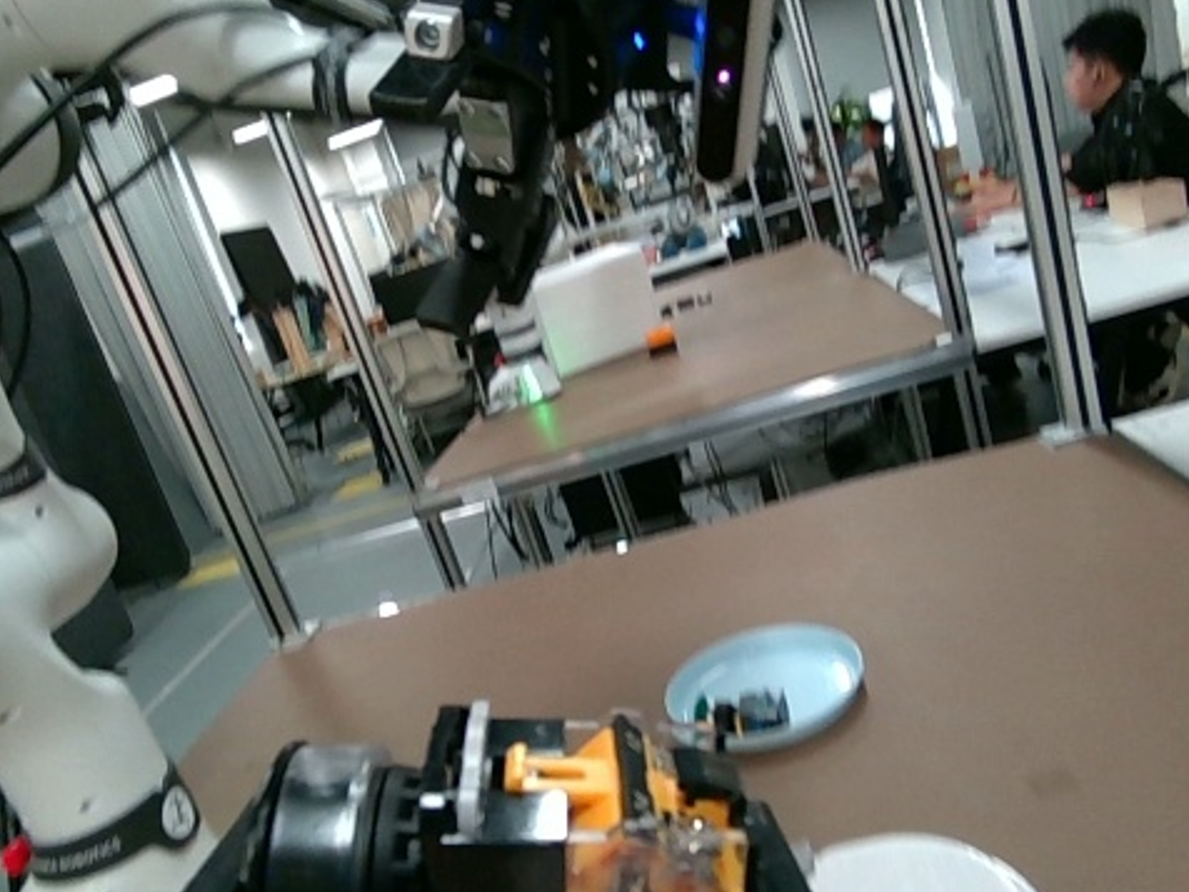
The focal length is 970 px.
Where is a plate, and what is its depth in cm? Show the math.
Position in the image: (813, 663)
Edge pixels: (668, 708), (862, 669)
Span in the image = sqrt((862 - 668)^2 + (708 - 669)^2) = 198 px
Physical span: about 17.6 cm
Depth = focal length * physical span / span in the image = 970 * 17.6 / 198 = 86.2 cm
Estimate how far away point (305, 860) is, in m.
0.124
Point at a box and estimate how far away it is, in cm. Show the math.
Position in the image: (1157, 201)
Edge pixels: (1111, 209), (1185, 199)
Span in the image = sqrt((1185 - 1111)^2 + (209 - 199)^2) = 75 px
Physical span: about 17.7 cm
Depth = focal length * physical span / span in the image = 970 * 17.7 / 75 = 228.9 cm
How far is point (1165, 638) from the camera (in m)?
0.778
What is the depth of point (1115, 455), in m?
1.136
